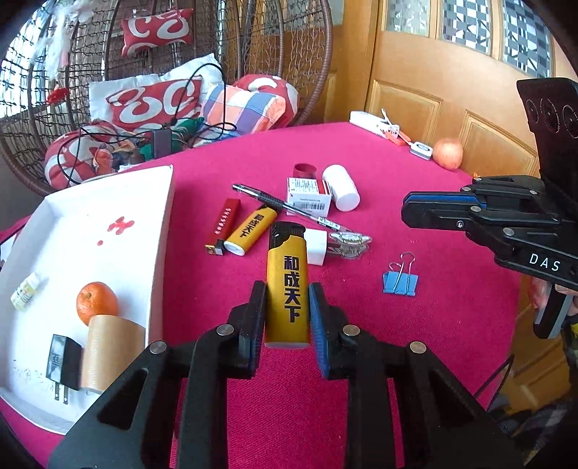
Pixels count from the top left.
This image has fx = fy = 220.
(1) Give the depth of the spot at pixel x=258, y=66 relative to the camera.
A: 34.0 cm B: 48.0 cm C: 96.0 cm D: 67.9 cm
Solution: D
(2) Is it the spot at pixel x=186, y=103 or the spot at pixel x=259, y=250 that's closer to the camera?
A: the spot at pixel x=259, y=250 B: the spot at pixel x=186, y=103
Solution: A
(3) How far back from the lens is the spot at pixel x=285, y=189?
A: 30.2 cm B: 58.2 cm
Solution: A
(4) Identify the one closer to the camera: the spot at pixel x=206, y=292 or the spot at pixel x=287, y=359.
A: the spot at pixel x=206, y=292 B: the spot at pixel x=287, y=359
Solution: B
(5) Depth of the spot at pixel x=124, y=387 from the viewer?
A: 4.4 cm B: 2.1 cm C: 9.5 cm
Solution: A
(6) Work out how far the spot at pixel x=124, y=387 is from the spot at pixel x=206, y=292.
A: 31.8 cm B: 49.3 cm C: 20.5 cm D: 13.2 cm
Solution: D
